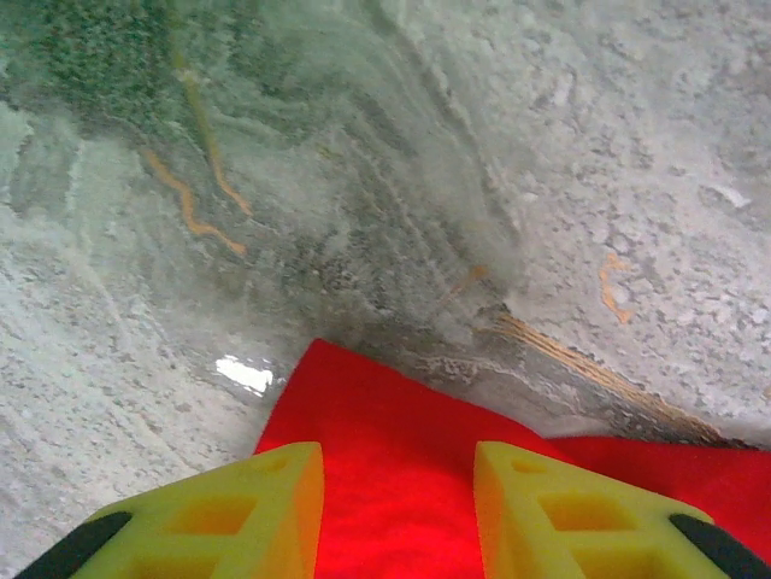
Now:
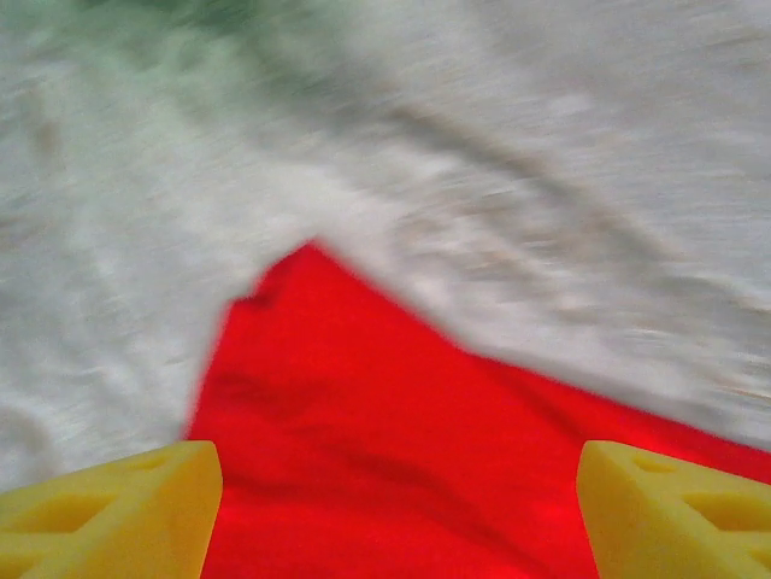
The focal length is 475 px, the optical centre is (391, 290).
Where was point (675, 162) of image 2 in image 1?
out of view
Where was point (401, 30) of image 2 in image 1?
[536, 153]
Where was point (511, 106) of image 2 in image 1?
[745, 344]
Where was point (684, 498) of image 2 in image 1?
on the gripper
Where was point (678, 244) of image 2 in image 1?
out of view
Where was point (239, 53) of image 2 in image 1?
[143, 183]
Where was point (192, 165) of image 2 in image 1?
[78, 401]
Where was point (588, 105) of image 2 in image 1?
out of view
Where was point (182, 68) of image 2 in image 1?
[20, 207]
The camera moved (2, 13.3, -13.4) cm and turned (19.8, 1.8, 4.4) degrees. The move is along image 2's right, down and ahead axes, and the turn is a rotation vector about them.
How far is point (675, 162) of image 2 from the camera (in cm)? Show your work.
Same point in image 1: out of view, so can't triangulate
Depth by eye ≈ 23.4 cm
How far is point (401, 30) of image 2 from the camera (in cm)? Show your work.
Same point in image 1: (536, 153)
Lens distortion: small
With the camera's turn undone = (536, 153) rotated by (-19.8, -1.8, -4.4) degrees = (510, 312)
Disparity in y = 312 - 30 = 282 px
Pixels from centre = 312 - 290 = 22 px
Depth = (focal length × move down - pixels from centre × move ahead) / disparity = (475 × 13.3 - 22 × (-13.4)) / 282 = (6317.5 - (-294.8)) / 282 = 6612.3 / 282 = 23.4 cm
